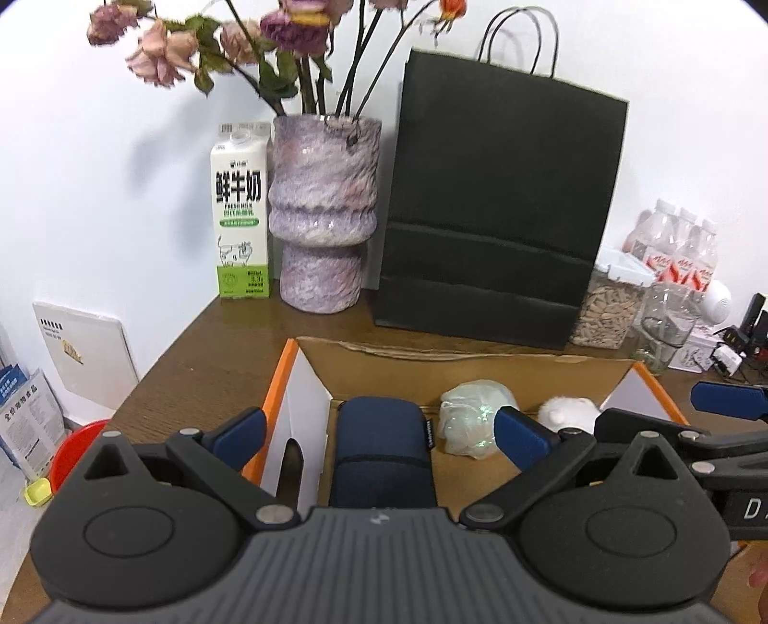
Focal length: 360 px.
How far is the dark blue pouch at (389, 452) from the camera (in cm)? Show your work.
Physical size ≈ 6.8 cm
Edges: (334, 452), (429, 452)
Size in pixels = 429 − 334 = 95 px
Depth = focal length × physical size ÷ size in pixels = 360 × 6.8 ÷ 95 = 25.8 cm
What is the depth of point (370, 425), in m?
0.260
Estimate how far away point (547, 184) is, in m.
0.341
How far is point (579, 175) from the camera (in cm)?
32.7
